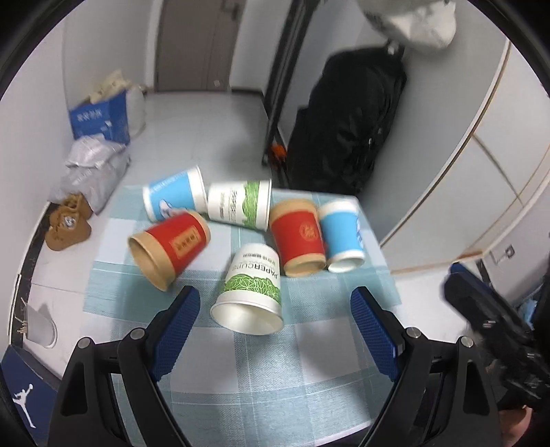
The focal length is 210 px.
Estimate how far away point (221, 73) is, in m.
1.686
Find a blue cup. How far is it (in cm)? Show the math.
Location: (339, 216)
Edge pixels: (336, 201), (348, 271)
Size in the image = sqrt((348 - 336)**2 + (271 - 201)**2) = 71 px
Physical size ~ 9.8 cm
Distance from the camera = focal length * physical size / size in the image = 210 * 9.8 / 71 = 29.0 cm
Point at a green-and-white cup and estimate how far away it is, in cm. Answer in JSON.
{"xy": [253, 287], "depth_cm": 17.8}
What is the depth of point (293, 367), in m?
0.194
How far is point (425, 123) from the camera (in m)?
0.303
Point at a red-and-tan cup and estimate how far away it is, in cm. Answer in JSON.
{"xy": [163, 250], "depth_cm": 18.2}
